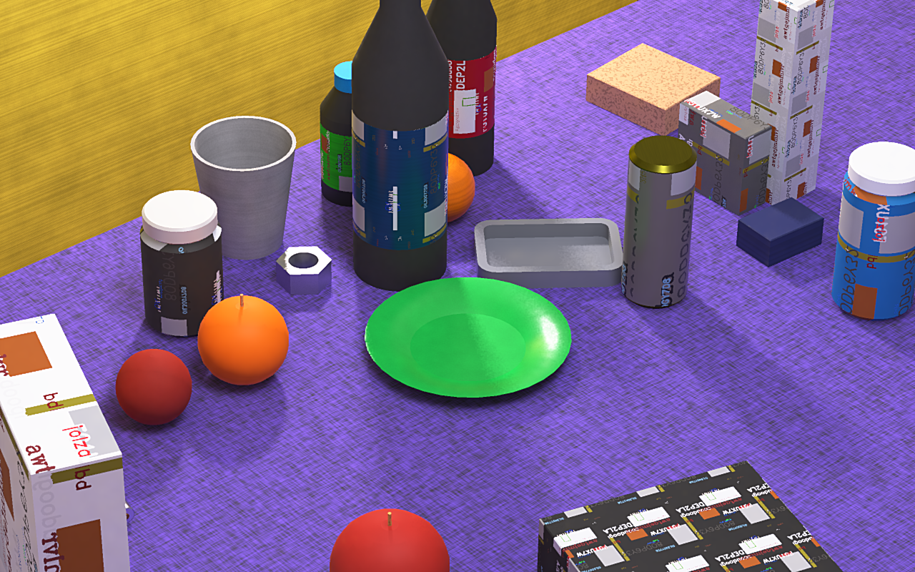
**I want to know how far the tray at [549, 252] is from the camera.
[A] 3.6 feet [B] 7.4 feet**
B

**From the camera, how far is the nut at [304, 270]?
[A] 4.0 feet [B] 7.2 feet [C] 2.3 feet**
B

**Distance of the tray at [549, 252] relative to the ball at [154, 387]?
[A] 0.5 feet [B] 0.8 feet [C] 1.3 feet [D] 2.0 feet**
C

**What's the length of the vector from the nut at [304, 270] to the surface at [160, 204]?
[A] 0.9 feet [B] 0.1 feet [C] 0.5 feet [D] 0.2 feet**
C

**From the camera's point of view, is the can at [658, 221] more than 20 feet away?
[A] No [B] Yes**
A

